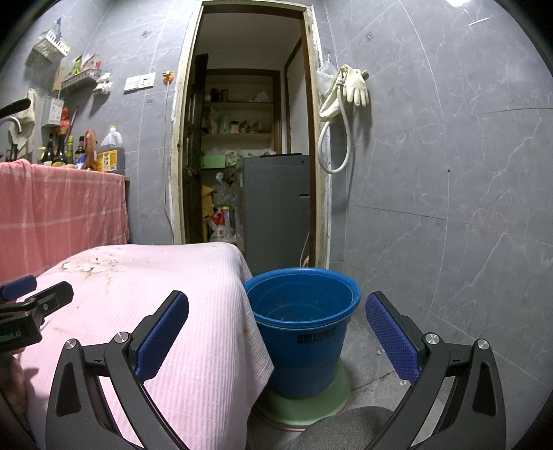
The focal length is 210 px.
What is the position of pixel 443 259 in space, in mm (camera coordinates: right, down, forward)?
(500, 84, 476)

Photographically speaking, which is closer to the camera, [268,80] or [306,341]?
[306,341]

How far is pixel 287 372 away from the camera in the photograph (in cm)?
38.0

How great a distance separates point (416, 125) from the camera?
52.5 centimetres

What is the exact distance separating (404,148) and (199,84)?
69.94 inches

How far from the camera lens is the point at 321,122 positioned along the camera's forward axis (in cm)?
95.5

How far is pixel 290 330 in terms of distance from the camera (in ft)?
1.073

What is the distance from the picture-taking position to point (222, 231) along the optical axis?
183.0 cm

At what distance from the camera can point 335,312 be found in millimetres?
505

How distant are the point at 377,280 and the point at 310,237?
0.469m

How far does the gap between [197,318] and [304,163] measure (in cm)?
131.8

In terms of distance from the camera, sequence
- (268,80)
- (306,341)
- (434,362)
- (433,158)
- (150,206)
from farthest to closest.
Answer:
1. (268,80)
2. (150,206)
3. (433,158)
4. (306,341)
5. (434,362)

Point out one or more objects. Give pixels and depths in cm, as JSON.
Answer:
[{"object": "blue bucket", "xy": [300, 325], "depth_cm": 32.4}, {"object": "hose", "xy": [341, 104], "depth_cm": 79.9}, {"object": "cloth", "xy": [144, 294], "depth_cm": 23.7}]

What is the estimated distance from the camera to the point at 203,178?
1855mm

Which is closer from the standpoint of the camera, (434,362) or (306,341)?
(434,362)

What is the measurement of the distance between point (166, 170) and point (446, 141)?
3.513ft

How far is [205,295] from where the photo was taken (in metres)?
0.257

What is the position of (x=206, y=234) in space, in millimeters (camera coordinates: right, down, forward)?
(-609, 29, 1848)
